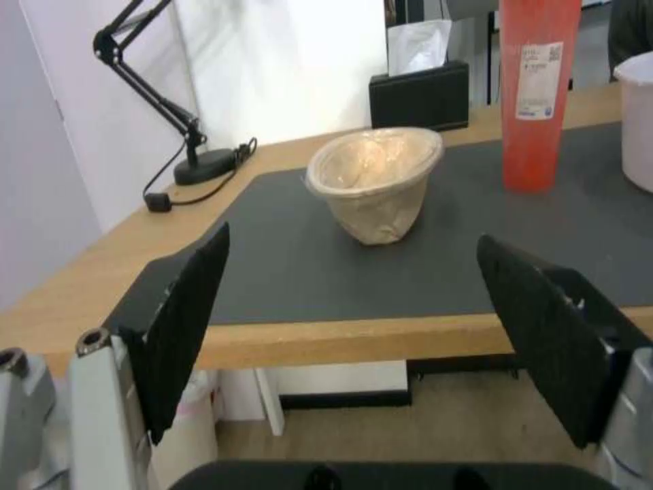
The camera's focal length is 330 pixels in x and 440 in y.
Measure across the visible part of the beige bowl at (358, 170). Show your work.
True size: about 13.6 cm
Opposite edges: (316, 153), (423, 197)
Apparent size = sqrt((423 - 316)^2 + (197 - 153)^2) = 116 px
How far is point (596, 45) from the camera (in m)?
2.25
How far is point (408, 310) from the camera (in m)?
0.28
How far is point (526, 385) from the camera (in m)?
1.17
